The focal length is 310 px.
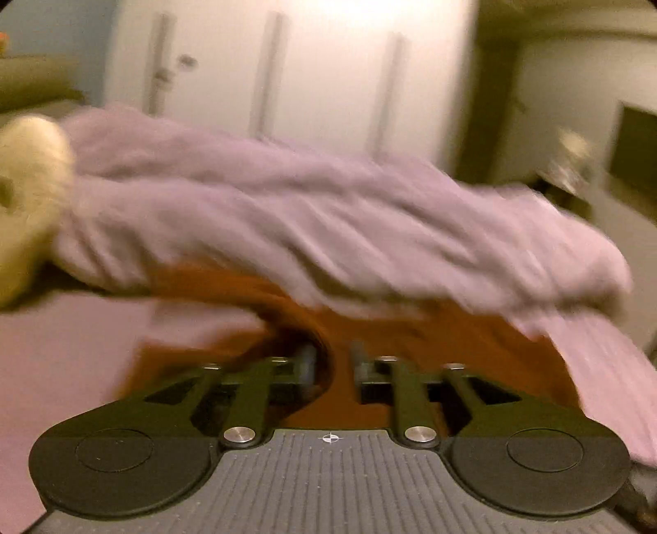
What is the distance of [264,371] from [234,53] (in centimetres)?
213.6

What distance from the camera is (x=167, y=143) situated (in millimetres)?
520

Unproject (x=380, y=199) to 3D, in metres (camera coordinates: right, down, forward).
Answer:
(0.088, -0.120, 0.504)

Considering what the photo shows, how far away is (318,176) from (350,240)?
18.2cm

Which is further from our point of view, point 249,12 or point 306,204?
point 249,12

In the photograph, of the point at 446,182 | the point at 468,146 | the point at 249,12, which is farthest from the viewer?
the point at 468,146

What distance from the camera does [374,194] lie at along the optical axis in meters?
0.510

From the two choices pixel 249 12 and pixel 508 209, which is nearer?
pixel 508 209

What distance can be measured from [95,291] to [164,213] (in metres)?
0.164

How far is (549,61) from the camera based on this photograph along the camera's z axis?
1.744 meters

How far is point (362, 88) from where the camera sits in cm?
176.9

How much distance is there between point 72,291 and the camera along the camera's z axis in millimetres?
339

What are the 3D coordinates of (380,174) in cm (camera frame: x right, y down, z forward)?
(9.6, -18.0, 54.5)

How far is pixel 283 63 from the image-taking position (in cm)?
163.4

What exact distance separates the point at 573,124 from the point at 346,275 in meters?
2.744

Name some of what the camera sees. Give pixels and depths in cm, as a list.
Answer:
- sweater [431, 353]: 35.0 cm

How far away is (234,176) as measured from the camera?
51.1 cm

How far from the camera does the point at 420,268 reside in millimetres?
427
